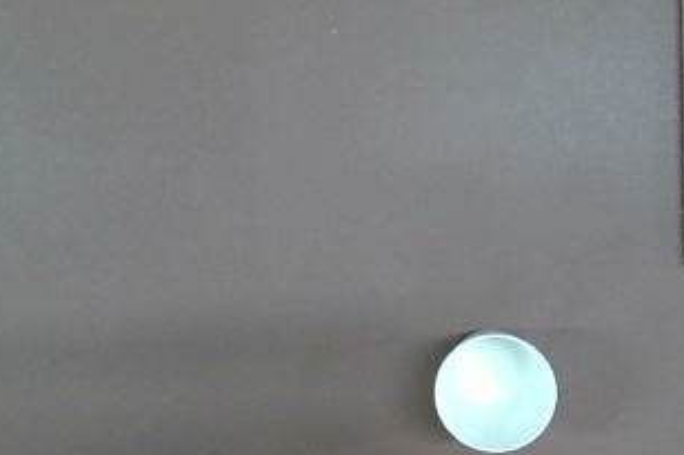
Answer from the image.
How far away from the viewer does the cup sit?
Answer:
Close to 60.8 cm.
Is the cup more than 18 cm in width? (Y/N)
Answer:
N.
